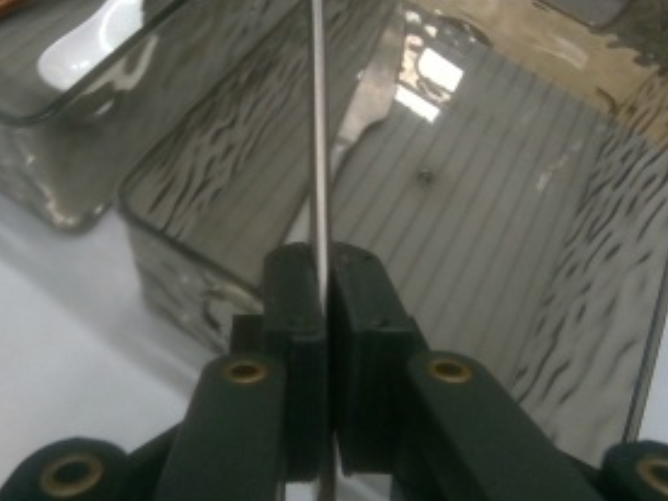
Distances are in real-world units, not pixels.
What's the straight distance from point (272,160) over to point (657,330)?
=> 16.2 centimetres
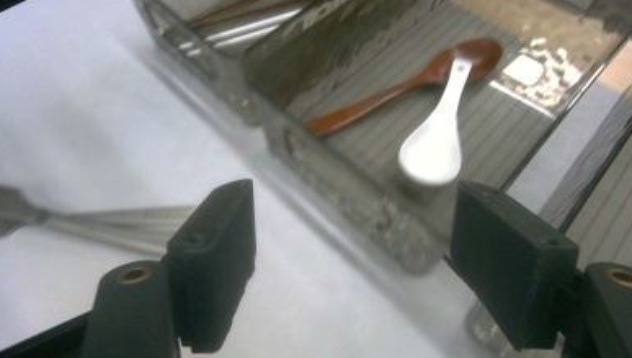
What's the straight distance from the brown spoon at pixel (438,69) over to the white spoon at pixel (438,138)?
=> 6.6 centimetres
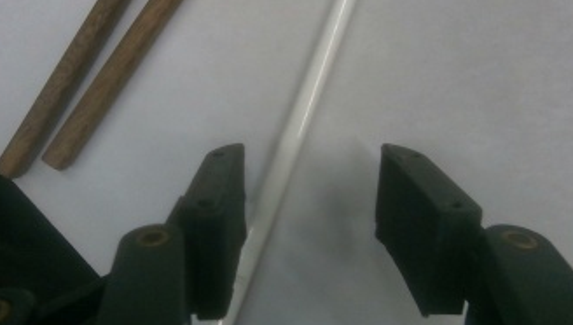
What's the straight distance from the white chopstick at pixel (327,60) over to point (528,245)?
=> 7.2 centimetres
